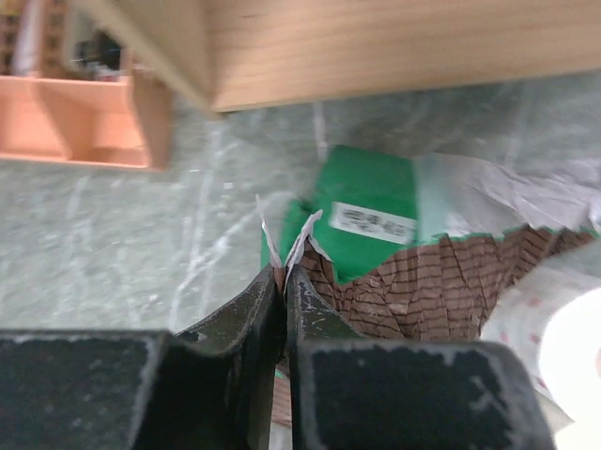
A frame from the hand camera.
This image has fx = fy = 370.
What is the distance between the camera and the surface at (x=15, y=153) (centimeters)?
37.0 cm

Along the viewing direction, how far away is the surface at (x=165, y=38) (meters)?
0.221 m

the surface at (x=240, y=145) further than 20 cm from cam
Yep

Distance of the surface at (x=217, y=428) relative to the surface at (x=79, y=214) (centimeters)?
40.7 cm

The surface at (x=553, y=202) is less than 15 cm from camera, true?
Nope

